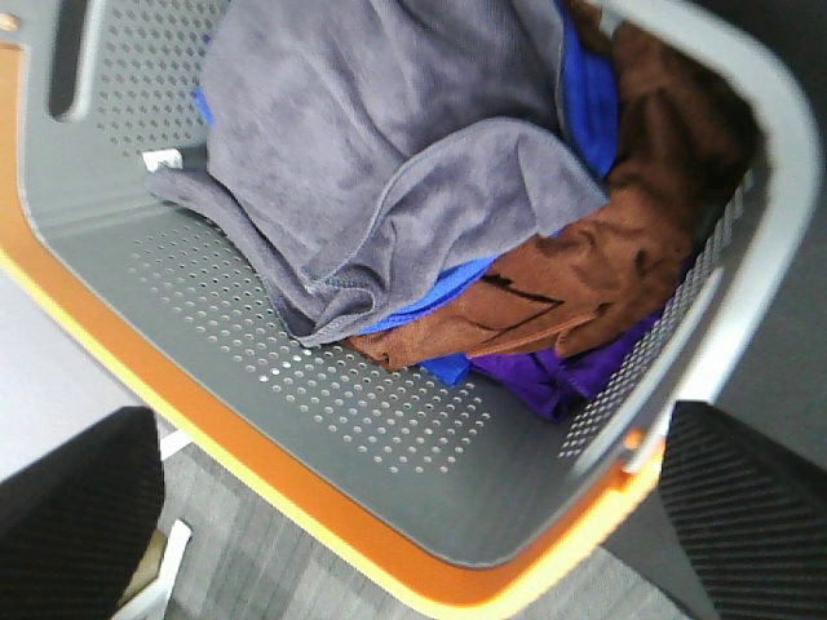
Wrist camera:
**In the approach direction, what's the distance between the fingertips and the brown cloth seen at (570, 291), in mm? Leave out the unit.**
212

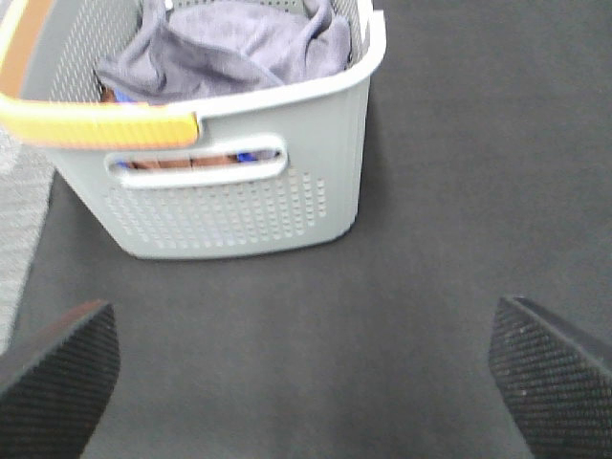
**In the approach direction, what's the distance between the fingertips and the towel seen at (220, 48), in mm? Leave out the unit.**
349

